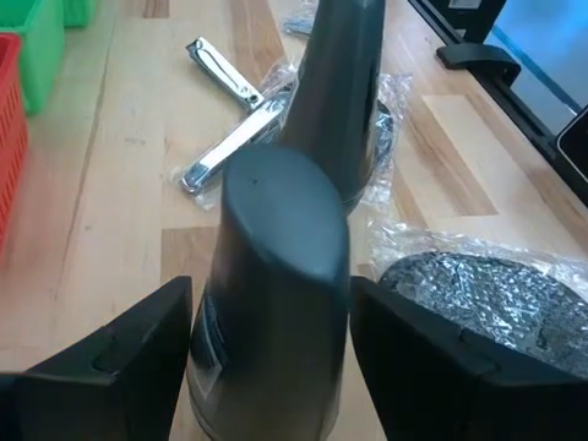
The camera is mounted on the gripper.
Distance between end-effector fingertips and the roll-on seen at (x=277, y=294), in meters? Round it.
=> 0.05
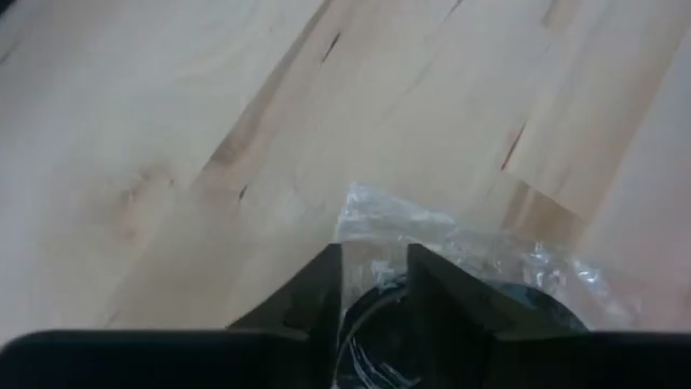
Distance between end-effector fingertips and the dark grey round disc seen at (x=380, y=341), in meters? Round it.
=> 0.03
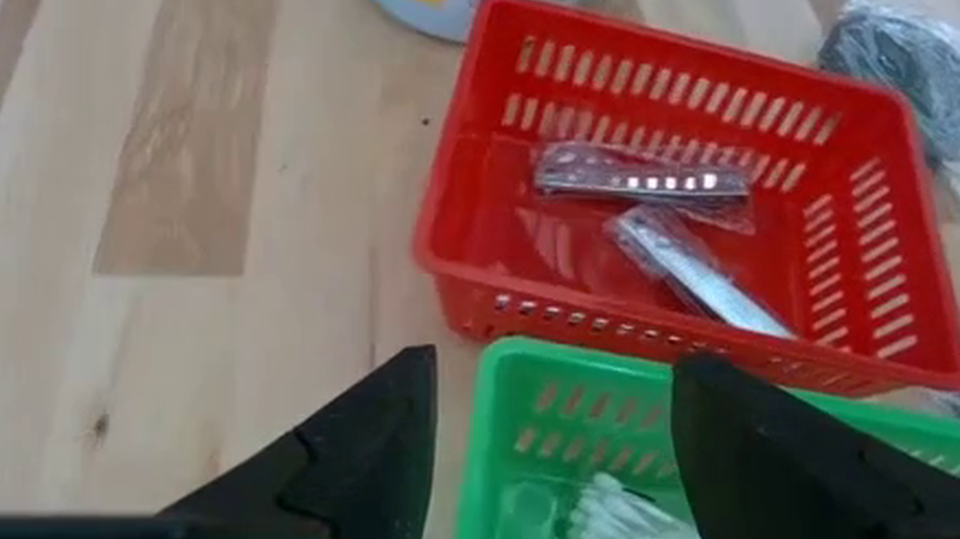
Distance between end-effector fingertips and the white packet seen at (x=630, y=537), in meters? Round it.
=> 0.10
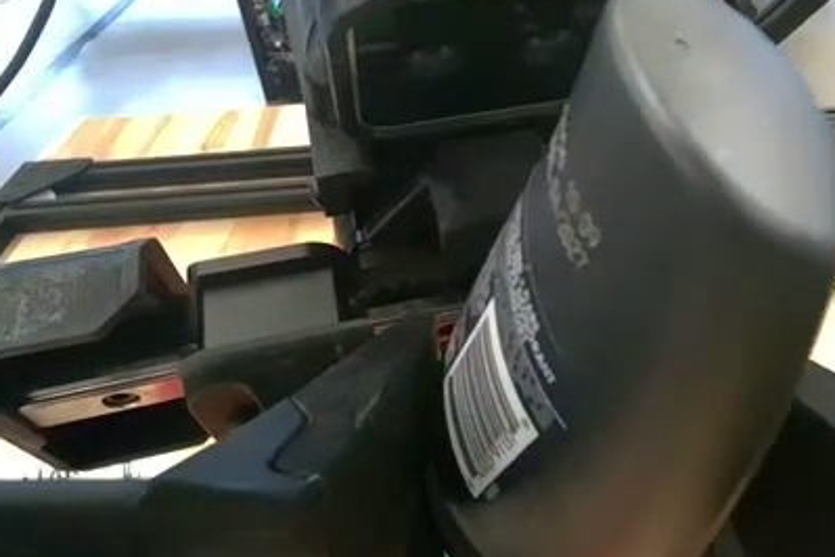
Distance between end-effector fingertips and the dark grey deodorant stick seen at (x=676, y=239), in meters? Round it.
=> 0.06
